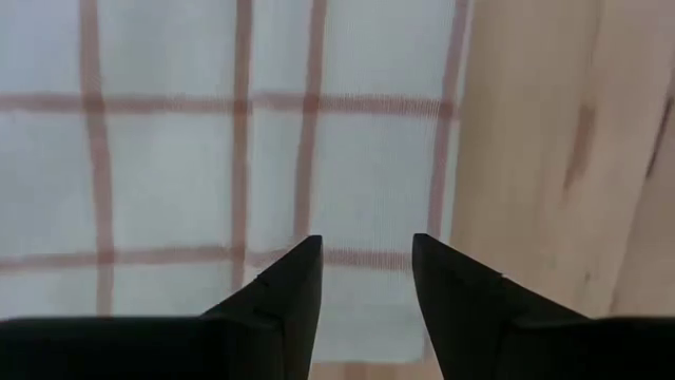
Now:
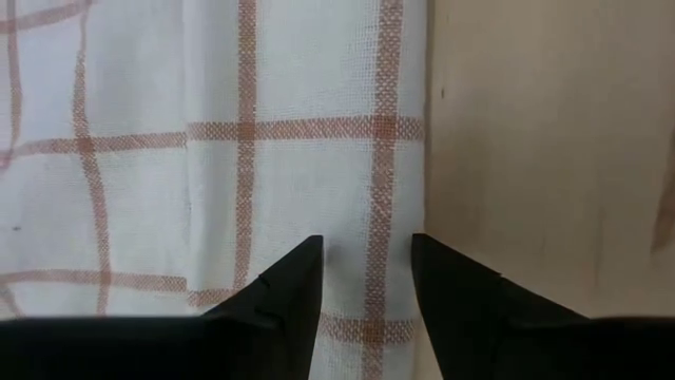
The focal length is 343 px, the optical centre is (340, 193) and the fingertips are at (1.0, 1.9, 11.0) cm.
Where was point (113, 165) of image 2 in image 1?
[129, 129]
